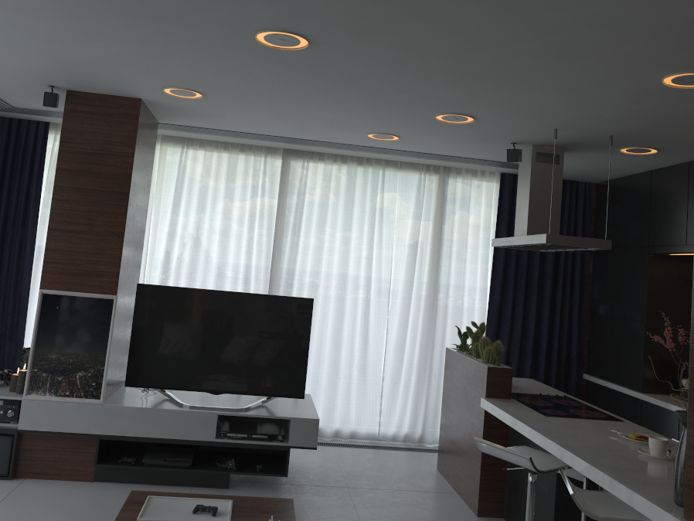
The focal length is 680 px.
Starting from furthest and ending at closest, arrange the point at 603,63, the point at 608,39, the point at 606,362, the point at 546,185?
the point at 606,362 > the point at 546,185 > the point at 603,63 > the point at 608,39

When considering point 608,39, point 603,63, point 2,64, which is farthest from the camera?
point 2,64

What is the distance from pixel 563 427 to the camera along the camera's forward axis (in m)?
3.89

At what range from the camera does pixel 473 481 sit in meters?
4.74

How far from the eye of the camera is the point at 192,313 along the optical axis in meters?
4.80

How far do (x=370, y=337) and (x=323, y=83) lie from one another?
307 centimetres

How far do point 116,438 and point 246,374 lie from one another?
3.03ft

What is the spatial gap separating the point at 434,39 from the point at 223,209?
3.61m

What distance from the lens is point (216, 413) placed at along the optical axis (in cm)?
462

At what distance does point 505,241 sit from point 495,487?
1704mm

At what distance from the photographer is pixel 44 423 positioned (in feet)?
14.7

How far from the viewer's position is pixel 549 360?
6.49 metres

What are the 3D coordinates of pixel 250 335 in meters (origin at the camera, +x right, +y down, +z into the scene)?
(-0.67, 0.52, 4.85)

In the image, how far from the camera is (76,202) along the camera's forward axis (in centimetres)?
456

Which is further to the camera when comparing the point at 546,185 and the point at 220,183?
the point at 220,183

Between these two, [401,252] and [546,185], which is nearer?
[546,185]

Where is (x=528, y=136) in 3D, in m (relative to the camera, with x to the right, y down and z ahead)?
(1.27, -0.86, 4.71)

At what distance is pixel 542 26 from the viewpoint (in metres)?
2.66

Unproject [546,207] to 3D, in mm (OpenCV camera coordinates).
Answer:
(1454, -388, 4972)

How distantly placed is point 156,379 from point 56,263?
1.03m

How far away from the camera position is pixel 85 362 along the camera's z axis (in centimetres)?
454

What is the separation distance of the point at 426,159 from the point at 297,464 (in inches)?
109
